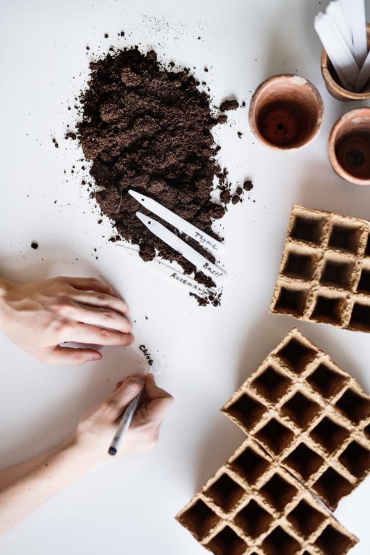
[request] How far back from the lens is the square peat cell at pixel (x=199, y=519)? [centimeters] A rough figure will do. Leave out the unit.
[reply] 48
[request] How far back from the lens is the clay pot rim at pixel (x=253, y=108)? [centimeters] A rough figure will do. Leave out the unit.
[reply] 44
[request] How far back from the lens is the empty clay pot at pixel (x=285, y=112)? [centimeters] A rough figure will do. Leave out the unit.
[reply] 49
[request] How far back from the lens is the spot at pixel (x=125, y=87)? [centimeters] A rough figure will do. Leave out the unit.
[reply] 49
[request] How far back from the lens is the spot at pixel (x=191, y=129)? [centimeters] A rough figure will do. Leave out the unit.
[reply] 50
[request] How far back from the lens is the spot at pixel (x=0, y=239)? [centimeters] A rough figure will do. Leave out the unit.
[reply] 53
[request] camera to the spot at pixel (x=69, y=36) distance pls
[centimeters] A rough figure will do. Leave out the unit.
[reply] 51
